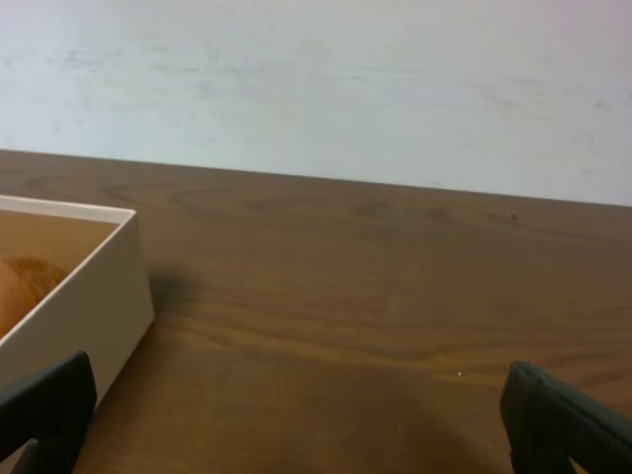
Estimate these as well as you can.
(1) Judge whether the plush at (3, 292) lies more than 400 millimetres away from the camera.
A. No
B. Yes
Solution: A.
(2) Report the depth difference of the pale wall at (312, 79) with respect to the point at (44, 242).
A. 104 millimetres
B. 495 millimetres
C. 226 millimetres
Solution: C.
(3) Judging from the image, how far is the pale wall at (312, 79) from the point at (134, 395)?
A. 418 millimetres
B. 197 millimetres
Solution: A.
